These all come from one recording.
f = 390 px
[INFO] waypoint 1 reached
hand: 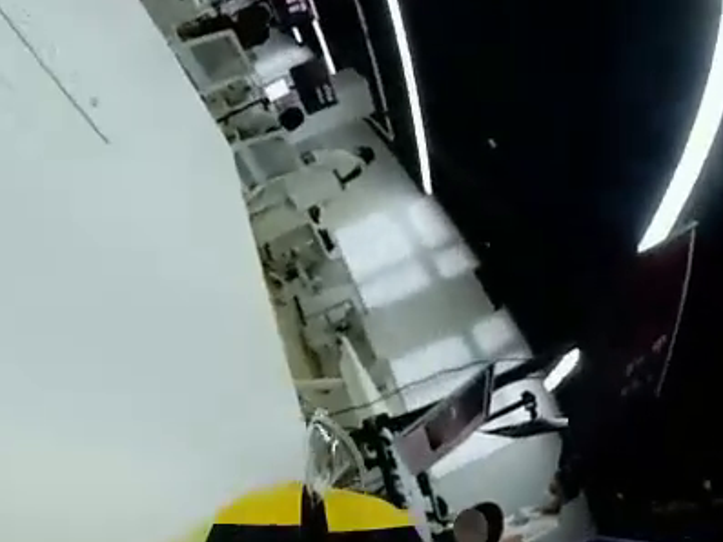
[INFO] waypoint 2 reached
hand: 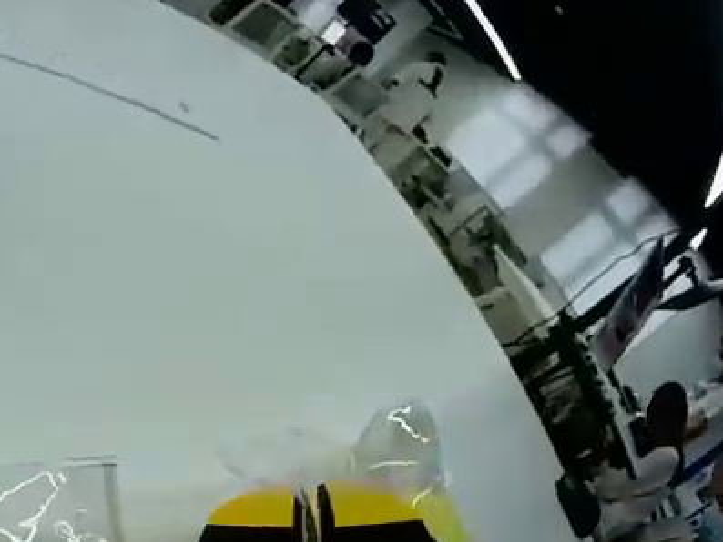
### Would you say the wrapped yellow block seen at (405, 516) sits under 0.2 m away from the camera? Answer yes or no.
Yes.

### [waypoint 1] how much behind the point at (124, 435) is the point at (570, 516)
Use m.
Approximately 3.000 m.

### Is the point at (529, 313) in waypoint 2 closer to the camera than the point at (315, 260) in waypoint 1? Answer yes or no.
Yes.

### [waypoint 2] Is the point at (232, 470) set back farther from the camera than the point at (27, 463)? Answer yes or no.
Yes.

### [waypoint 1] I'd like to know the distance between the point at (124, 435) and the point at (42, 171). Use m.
Approximately 0.183 m.

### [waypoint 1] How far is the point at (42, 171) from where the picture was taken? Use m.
Approximately 0.186 m.

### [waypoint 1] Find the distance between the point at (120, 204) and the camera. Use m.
Approximately 0.287 m.

